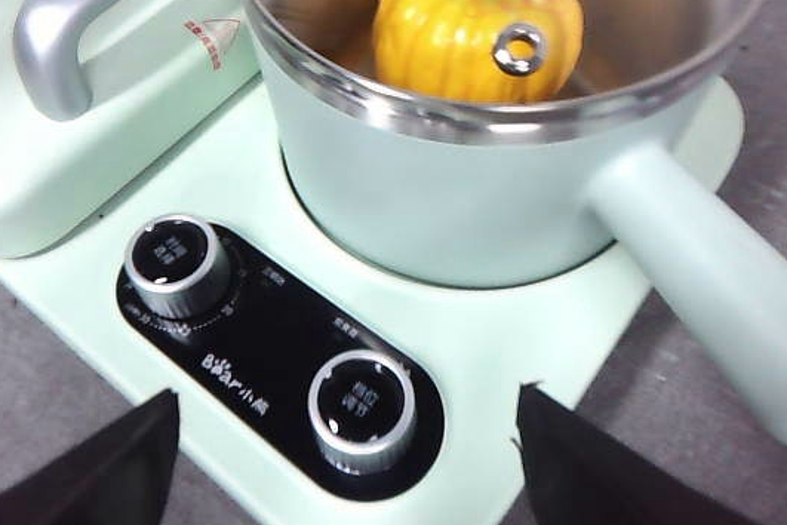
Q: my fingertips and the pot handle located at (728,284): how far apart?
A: Roughly 106 mm
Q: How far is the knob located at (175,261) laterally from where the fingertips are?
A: 60 mm to the left
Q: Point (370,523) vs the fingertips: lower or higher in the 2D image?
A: Lower
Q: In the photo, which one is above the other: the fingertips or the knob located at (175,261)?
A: The knob located at (175,261)
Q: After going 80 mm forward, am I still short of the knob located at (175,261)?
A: Yes
